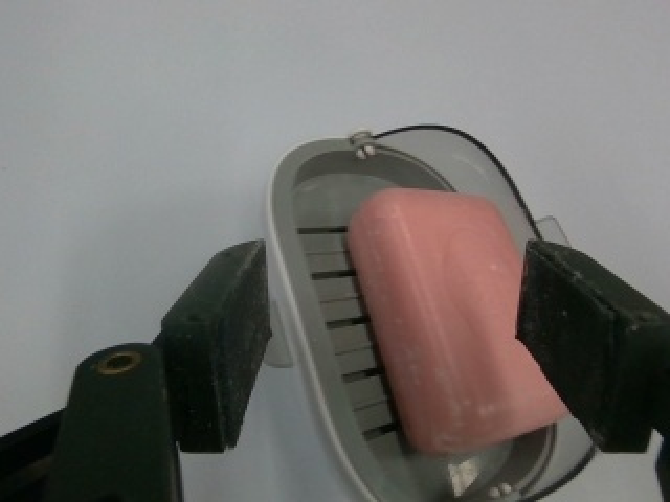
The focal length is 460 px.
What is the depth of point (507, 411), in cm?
11.7
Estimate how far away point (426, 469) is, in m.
0.12
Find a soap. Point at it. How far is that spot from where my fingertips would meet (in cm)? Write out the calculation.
Where the fingertips would meet: at (395, 277), depth ~ 11.2 cm
Soap: at (436, 256), depth ~ 13.0 cm
Forward = object depth - fingertip depth = 13.0 - 11.2 = 1.8 cm
Right of the fingertips ~ 1.3 cm
Down from the fingertips ~ -0.5 cm
Total distance = sqrt(forward**2 + right**2 + down**2) = sqrt(1.8**2 + 1.3**2 + (-0.5)**2) = 2.3 cm
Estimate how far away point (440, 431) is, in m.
0.12
